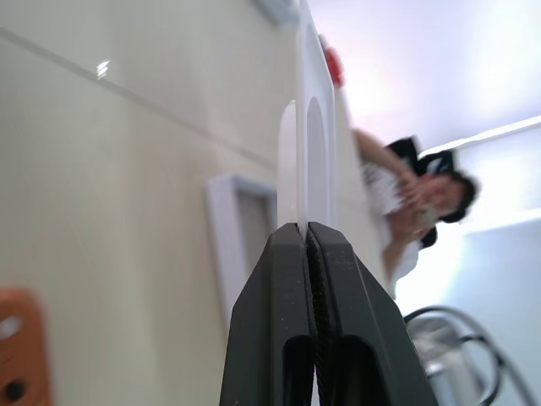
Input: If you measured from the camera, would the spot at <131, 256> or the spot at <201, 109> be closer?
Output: The spot at <131, 256>
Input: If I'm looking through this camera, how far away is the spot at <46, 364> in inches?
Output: 4.7 inches
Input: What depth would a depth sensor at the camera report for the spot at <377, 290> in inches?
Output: 2.7 inches
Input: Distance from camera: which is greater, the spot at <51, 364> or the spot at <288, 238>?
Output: The spot at <51, 364>
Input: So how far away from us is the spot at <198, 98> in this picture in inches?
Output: 10.4 inches
